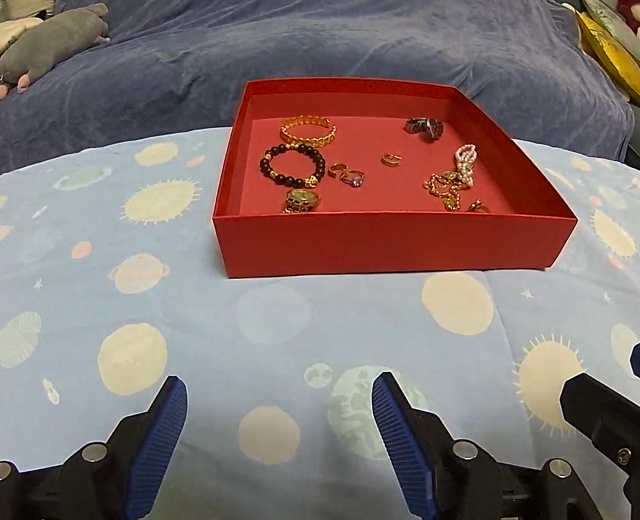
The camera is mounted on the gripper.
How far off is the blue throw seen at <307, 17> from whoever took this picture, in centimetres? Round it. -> 86 centimetres
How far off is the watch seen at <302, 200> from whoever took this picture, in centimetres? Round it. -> 24 centimetres
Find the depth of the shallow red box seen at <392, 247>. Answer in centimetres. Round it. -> 21 centimetres
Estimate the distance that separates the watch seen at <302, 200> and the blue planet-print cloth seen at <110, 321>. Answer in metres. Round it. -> 0.15 metres
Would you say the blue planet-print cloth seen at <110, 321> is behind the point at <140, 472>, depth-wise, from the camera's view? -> yep
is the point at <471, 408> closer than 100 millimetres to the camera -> nope
